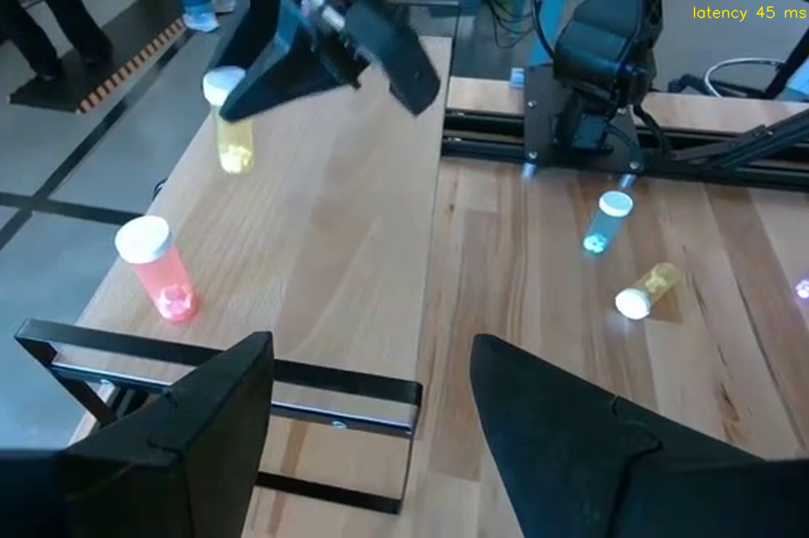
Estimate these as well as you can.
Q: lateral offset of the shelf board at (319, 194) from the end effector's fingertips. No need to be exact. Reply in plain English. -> Seen from the wrist camera, the shelf board at (319, 194) is offset from the fingertips by 23 millimetres to the left.
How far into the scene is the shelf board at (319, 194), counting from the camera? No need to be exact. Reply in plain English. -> In camera coordinates, the shelf board at (319, 194) has a depth of 339 millimetres.
